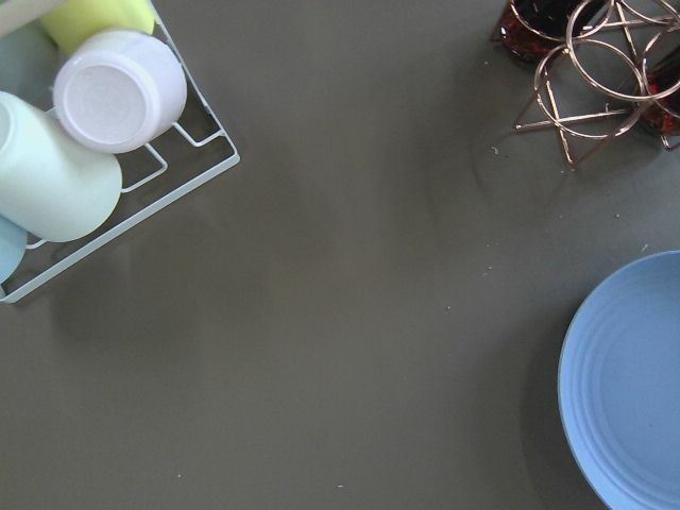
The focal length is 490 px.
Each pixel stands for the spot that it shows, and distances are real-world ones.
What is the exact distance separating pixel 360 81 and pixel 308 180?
101 millimetres

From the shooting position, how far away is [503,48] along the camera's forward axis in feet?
1.436

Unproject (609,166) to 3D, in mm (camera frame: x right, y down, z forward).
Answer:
(227, -77, 416)

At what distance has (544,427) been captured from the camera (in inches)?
14.30

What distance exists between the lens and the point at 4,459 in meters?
0.350

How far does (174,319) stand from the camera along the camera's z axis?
1.236 ft

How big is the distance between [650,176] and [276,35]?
34.3 centimetres

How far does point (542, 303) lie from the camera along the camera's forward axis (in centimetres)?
38.6

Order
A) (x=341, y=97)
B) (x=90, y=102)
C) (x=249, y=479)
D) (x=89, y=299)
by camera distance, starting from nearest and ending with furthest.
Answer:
1. (x=90, y=102)
2. (x=249, y=479)
3. (x=89, y=299)
4. (x=341, y=97)

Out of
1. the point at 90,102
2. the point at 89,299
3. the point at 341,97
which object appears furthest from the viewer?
the point at 341,97

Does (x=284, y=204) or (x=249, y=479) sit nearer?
(x=249, y=479)

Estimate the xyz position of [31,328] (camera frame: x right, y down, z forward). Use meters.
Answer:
(-0.233, 0.054, 0.372)

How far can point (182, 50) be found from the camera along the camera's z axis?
431mm

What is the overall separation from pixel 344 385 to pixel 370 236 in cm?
11.7

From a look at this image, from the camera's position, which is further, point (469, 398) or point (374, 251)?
point (374, 251)

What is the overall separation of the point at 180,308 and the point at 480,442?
0.805 ft

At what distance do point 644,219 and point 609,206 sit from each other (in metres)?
0.030

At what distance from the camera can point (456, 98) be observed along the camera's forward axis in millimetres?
426

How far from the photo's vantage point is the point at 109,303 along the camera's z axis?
1.241 ft

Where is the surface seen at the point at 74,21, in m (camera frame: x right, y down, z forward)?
(-0.143, -0.127, 0.264)

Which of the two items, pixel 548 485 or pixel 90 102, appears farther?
pixel 548 485

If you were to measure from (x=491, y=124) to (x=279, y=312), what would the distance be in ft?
0.780

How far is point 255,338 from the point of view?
1.230 feet
